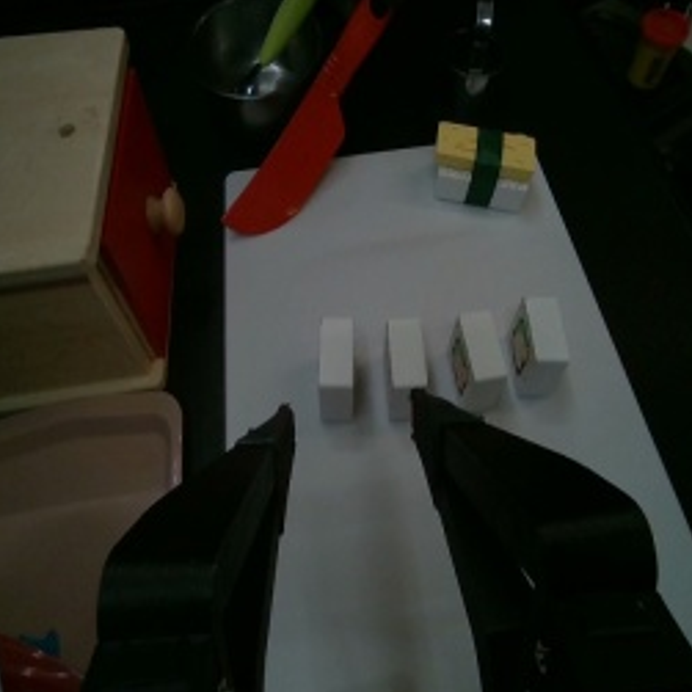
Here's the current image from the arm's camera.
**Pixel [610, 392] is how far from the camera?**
Depth: 296mm.

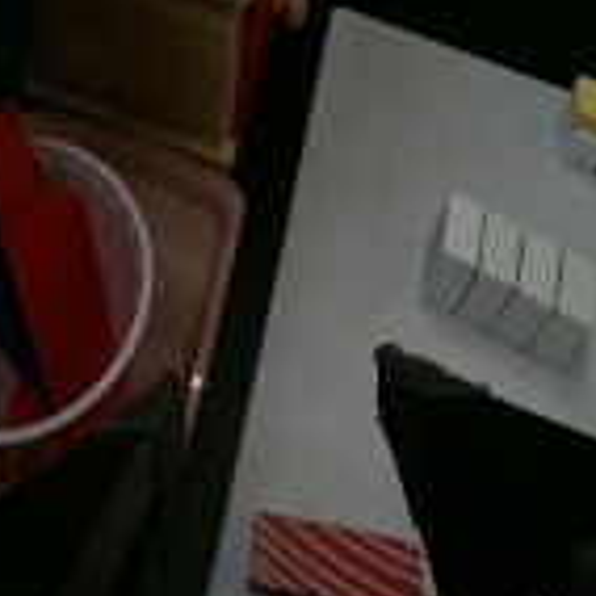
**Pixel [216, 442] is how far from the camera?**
Depth: 337mm.

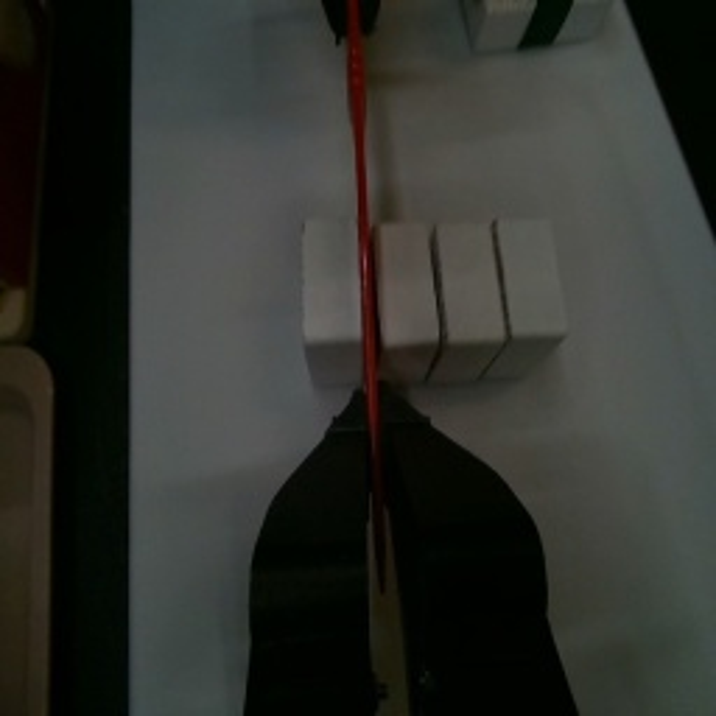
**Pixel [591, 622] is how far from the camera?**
Depth: 158mm.

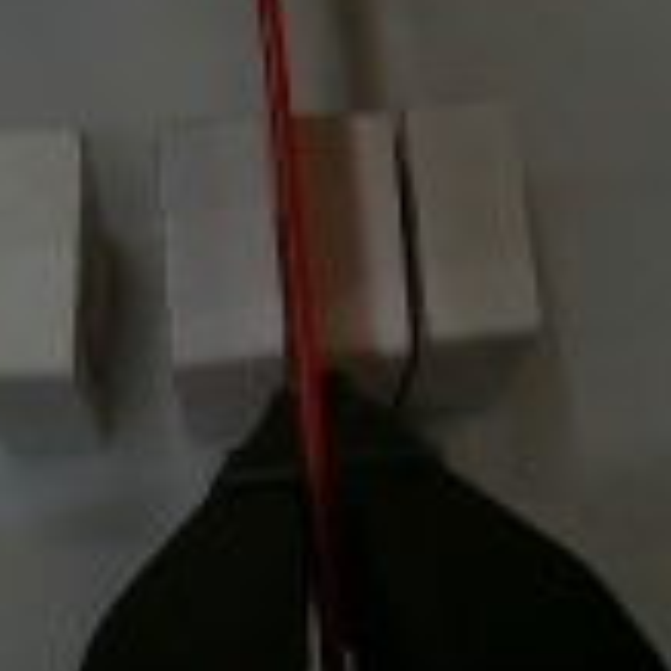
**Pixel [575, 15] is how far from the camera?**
Depth: 232mm.

